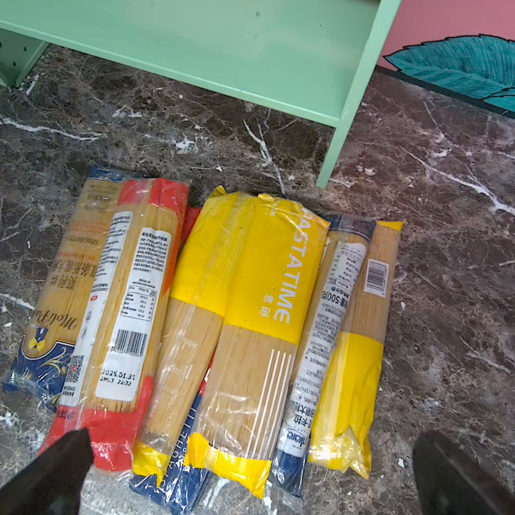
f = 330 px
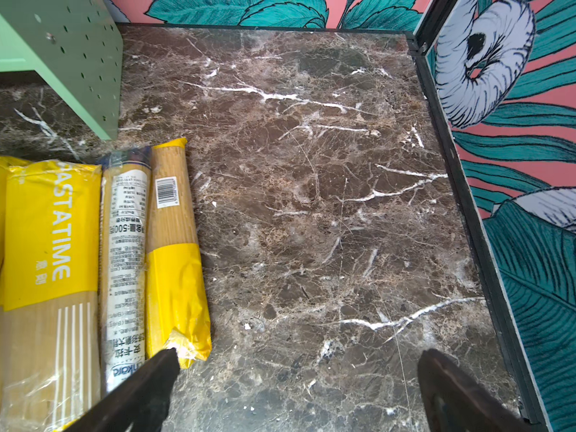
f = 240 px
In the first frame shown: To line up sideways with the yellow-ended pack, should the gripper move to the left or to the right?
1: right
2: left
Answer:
1
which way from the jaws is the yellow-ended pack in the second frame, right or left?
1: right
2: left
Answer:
2
